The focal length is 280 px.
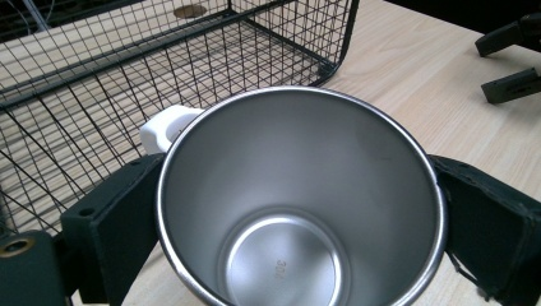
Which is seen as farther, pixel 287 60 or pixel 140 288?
pixel 287 60

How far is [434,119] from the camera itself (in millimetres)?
268

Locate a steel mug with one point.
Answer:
[300, 204]

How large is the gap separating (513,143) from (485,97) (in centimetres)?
6.7

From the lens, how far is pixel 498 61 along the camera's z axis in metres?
0.33

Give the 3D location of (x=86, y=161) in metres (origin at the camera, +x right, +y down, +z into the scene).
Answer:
(-0.152, 0.007, 0.228)

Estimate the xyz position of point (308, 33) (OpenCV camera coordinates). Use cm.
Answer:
(5.3, -16.3, 37.7)

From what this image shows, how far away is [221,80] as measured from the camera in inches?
11.78

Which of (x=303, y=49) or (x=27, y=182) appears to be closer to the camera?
(x=27, y=182)

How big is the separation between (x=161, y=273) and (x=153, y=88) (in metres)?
0.20

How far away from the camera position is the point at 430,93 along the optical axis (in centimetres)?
29.4

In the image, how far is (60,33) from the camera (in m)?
0.38

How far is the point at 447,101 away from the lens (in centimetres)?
28.5

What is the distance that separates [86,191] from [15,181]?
58 millimetres

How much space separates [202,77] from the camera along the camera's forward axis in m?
0.30

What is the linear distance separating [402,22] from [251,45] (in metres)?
0.23

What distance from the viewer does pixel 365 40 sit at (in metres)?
0.36

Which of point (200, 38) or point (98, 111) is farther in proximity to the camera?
point (200, 38)
